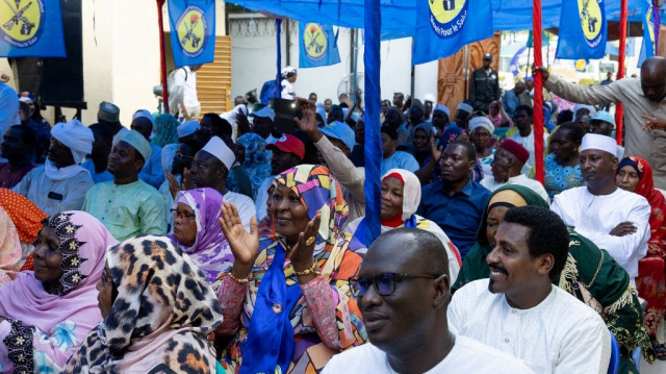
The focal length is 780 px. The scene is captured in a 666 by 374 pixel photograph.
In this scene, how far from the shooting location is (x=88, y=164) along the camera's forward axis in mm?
7633

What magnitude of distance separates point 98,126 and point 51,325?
18.0 ft

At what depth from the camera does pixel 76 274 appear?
11.8 ft

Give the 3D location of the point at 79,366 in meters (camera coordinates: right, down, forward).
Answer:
(-0.92, 0.65, 2.83)

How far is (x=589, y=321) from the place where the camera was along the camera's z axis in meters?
2.92

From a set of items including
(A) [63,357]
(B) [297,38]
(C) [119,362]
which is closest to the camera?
(C) [119,362]

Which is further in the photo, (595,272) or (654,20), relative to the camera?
(654,20)

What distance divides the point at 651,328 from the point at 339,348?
148 inches

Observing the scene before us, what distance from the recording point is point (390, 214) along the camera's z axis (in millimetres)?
5023

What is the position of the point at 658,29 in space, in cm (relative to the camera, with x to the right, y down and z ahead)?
(477, -231, 1143)

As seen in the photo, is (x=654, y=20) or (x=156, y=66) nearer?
(x=654, y=20)

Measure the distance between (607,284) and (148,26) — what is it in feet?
50.4

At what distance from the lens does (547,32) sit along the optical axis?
20.1 metres

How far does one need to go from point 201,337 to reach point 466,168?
344 centimetres

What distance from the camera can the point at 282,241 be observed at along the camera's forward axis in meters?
3.67

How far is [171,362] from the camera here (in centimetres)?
267

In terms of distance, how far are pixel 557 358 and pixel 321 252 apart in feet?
3.91

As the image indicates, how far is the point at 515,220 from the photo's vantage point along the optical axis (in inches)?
121

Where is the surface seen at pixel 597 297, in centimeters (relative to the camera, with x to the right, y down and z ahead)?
(129, 54, 379)

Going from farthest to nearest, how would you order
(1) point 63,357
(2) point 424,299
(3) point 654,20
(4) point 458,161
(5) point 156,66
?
(5) point 156,66 → (3) point 654,20 → (4) point 458,161 → (1) point 63,357 → (2) point 424,299

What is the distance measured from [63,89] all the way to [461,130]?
783 cm

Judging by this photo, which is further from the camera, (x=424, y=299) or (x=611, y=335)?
(x=611, y=335)

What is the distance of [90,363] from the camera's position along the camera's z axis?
9.20 ft
